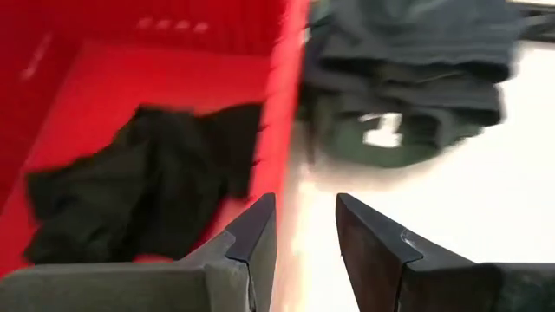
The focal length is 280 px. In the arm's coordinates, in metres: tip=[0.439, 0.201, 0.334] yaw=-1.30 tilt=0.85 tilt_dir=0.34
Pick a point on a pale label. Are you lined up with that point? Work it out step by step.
Pale label: at (381, 129)
Where the gripper would land if it went straight down: (306, 280)
Gap right in the image ~ 0.103 m
Gap up in the image ~ 0.170 m
Image right, in the arm's axes = (cos(yaw), sin(yaw)) = (cos(-1.30), sin(-1.30)) = (0.267, -0.964)
Image up, in the arm's axes = (-sin(yaw), cos(yaw)) = (0.964, 0.267)
Move = gap right * image right + gap up * image up = 0.103 * (0.267, -0.964) + 0.170 * (0.964, 0.267) = (0.191, -0.054) m
Target = tip + move = (0.439, 0.201) + (0.191, -0.054) = (0.630, 0.147) m
Distance to move = sqrt(0.191**2 + (-0.054)**2) = 0.198 m
Lined up (within 0.02 m)? 0.198 >= 0.02, so no
